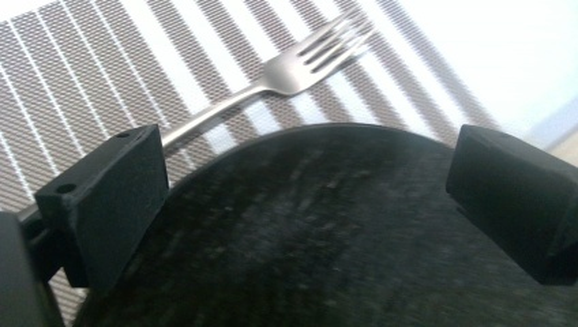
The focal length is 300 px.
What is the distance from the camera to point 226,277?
0.371 feet

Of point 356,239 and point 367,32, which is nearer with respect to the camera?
point 356,239

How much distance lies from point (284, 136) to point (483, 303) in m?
0.107

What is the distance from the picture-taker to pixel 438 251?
4.88 inches

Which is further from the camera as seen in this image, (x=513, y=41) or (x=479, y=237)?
(x=513, y=41)

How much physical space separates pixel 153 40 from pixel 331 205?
122mm

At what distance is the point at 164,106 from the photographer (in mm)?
143

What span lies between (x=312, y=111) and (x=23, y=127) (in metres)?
0.134

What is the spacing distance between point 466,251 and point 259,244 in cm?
8.7

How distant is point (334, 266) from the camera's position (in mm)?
120

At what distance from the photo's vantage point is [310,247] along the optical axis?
120 mm

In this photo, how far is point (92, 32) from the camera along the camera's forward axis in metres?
0.148

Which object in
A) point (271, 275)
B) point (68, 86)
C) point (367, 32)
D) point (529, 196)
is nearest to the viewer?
point (529, 196)

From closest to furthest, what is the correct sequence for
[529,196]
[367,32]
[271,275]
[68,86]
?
[529,196] < [271,275] < [68,86] < [367,32]

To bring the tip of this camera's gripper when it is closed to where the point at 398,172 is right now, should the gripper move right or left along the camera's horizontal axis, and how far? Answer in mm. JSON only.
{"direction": "right", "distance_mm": 42}

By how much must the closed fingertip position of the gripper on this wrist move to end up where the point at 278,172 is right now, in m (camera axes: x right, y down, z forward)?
(-0.009, 0.008, 0.013)

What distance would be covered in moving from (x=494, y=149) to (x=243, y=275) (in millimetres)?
93

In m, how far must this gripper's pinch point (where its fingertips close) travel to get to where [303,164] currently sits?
0.015

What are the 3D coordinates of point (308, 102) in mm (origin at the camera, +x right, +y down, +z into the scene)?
(10, -31, 152)

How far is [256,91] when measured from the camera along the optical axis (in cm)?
15.0

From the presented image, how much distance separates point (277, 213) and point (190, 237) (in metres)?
0.035

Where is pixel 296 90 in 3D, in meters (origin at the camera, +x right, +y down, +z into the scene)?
(0.004, -0.038, 0.152)

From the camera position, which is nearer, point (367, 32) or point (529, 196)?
point (529, 196)

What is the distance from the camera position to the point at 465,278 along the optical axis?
123mm

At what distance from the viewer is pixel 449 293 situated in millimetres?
122

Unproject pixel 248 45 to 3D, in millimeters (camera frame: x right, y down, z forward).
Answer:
(-21, -62, 156)

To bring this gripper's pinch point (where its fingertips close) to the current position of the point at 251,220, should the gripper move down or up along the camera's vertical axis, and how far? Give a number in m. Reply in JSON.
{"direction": "down", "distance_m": 0.027}
